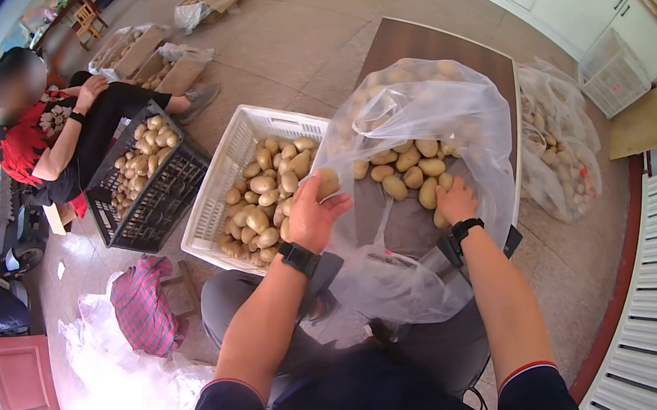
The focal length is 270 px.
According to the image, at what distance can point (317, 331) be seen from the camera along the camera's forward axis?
2.793 feet

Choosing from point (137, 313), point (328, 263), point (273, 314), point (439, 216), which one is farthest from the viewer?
point (137, 313)

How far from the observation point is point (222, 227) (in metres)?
0.84

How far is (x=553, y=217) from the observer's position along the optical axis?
0.82 metres

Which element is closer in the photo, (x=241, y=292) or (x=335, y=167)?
(x=241, y=292)

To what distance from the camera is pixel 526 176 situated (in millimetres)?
817

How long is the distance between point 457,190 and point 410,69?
377mm

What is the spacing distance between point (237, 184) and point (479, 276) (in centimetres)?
76.1

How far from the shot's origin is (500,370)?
0.25 meters

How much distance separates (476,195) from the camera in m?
0.58

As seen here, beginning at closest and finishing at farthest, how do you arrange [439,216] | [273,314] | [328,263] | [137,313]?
[273,314], [328,263], [439,216], [137,313]

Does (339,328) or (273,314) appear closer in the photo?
(273,314)

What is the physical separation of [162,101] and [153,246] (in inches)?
23.47

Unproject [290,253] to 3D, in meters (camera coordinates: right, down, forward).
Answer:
(-0.058, 0.074, 0.400)

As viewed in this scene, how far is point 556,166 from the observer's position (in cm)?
80.4

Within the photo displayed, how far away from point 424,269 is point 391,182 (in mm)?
213

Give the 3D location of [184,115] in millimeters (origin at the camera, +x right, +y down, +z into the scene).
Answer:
(-649, -419, 1028)

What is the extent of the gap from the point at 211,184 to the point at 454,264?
670 millimetres

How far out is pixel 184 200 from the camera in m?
0.95

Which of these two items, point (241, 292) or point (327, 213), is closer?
point (241, 292)

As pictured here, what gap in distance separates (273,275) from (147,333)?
2.148 ft

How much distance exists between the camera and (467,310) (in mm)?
439

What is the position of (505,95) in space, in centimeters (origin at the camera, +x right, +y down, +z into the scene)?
(59.5, -39.7, 70.6)
